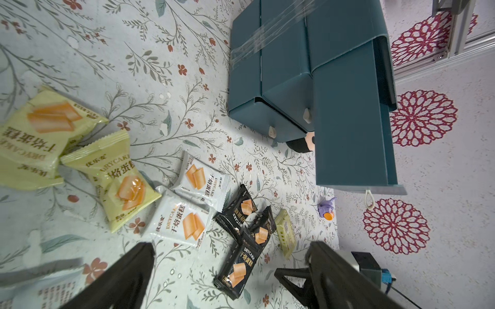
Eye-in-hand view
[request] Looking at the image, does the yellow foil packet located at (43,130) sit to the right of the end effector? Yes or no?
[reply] no
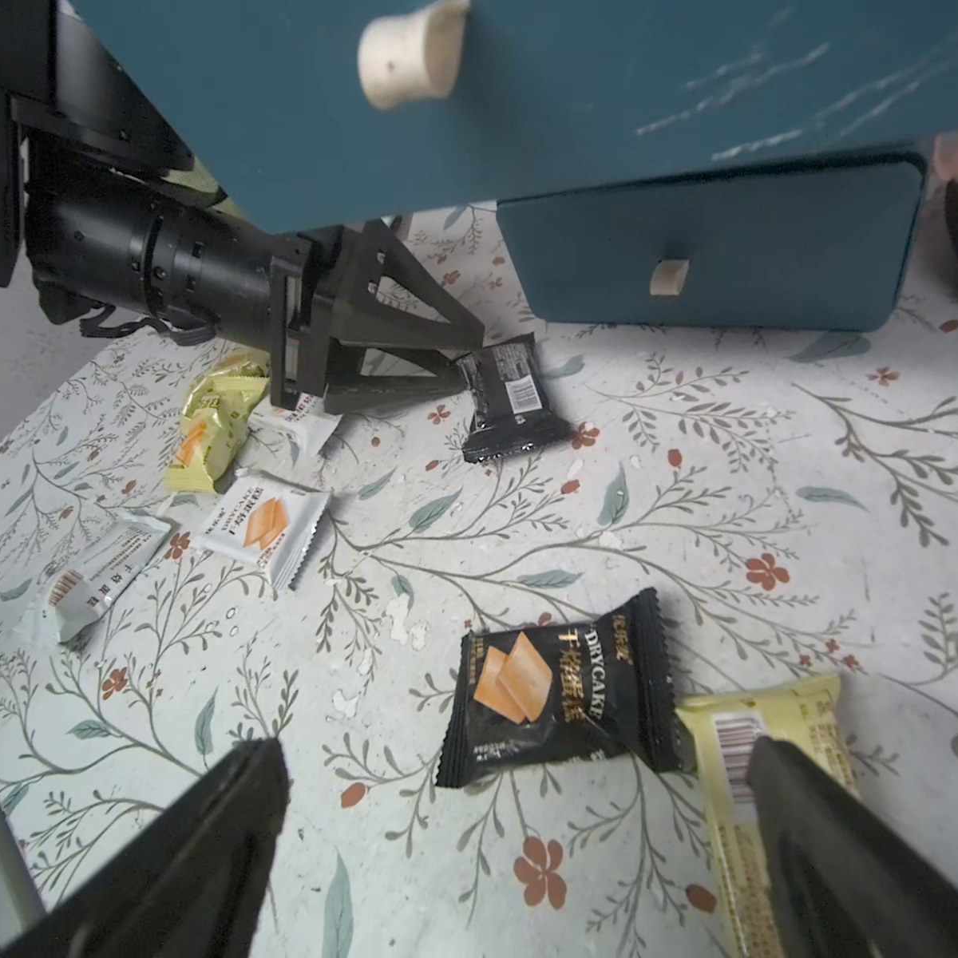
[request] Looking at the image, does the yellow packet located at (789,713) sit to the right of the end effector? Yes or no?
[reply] yes
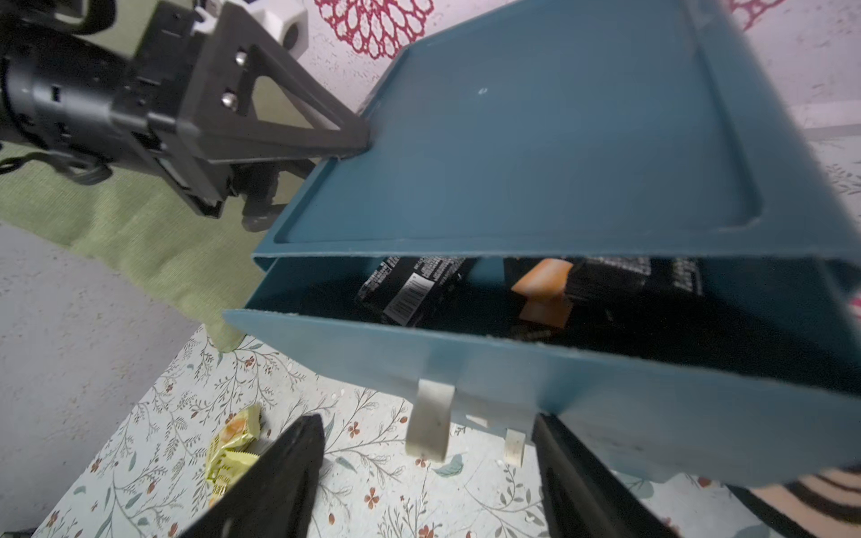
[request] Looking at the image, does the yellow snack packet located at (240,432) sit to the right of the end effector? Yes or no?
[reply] no
